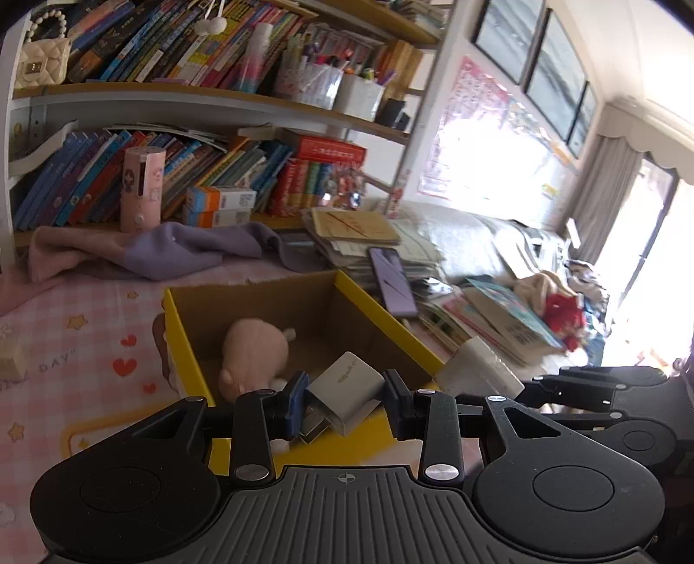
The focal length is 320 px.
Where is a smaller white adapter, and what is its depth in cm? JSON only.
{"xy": [347, 382], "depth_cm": 13.5}
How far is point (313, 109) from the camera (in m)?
0.59
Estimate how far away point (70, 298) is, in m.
0.38
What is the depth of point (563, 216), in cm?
277.2
